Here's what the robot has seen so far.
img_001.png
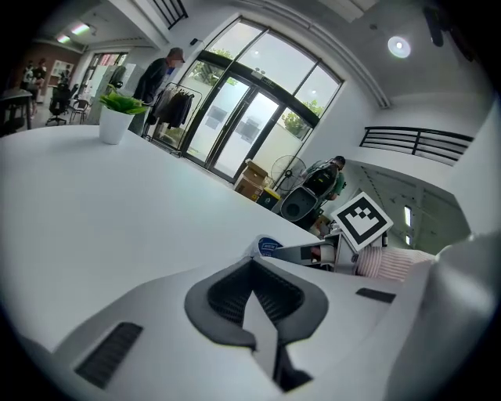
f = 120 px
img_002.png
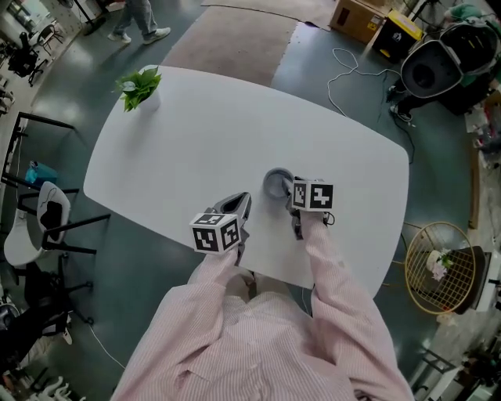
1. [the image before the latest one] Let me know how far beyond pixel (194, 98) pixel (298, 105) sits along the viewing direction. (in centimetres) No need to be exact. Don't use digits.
Thirty-three centimetres.
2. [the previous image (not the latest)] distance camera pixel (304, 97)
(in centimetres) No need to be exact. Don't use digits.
Two hundred thirty-one centimetres.
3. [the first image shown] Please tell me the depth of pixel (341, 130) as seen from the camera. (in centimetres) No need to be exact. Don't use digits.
Two hundred forty-one centimetres.
